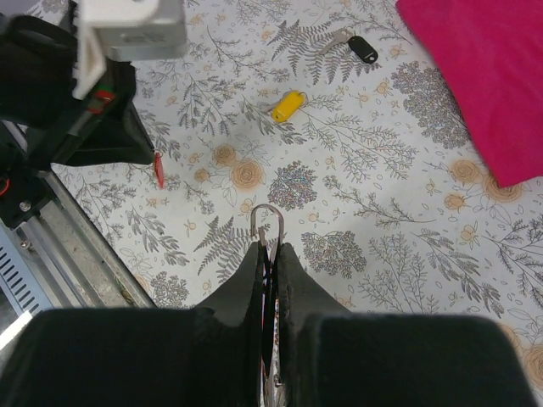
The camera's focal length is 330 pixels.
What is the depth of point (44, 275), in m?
0.407
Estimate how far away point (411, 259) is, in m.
0.352
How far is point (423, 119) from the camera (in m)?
0.396
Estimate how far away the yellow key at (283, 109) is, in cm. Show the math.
Physical size ≈ 4.9 cm
Edge pixels: (274, 119), (301, 92)
Apparent size = √((301 - 274)² + (119 - 92)²) = 38 px
Depth = focal length · physical size / apparent size = 330 · 4.9 / 38 = 42.6 cm
